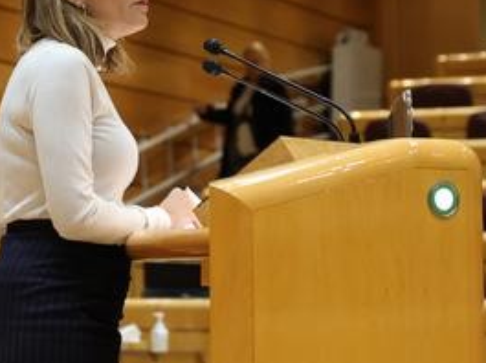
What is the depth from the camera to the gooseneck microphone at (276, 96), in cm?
340.5
